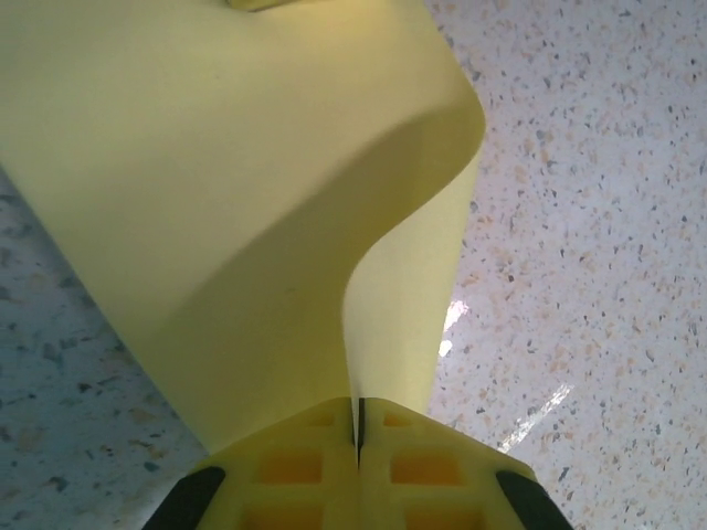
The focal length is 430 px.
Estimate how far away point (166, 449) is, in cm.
9.6
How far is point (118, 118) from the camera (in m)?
0.086
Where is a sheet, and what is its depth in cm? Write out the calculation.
Pixel: (277, 199)
Edge pixels: (43, 225), (464, 225)
Size in pixels = 464 − 43 = 421 px
Actual size ≈ 9.9 cm
Depth = focal length × actual size ÷ size in pixels = 430 × 9.9 ÷ 421 = 10.1 cm
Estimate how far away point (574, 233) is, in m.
0.138
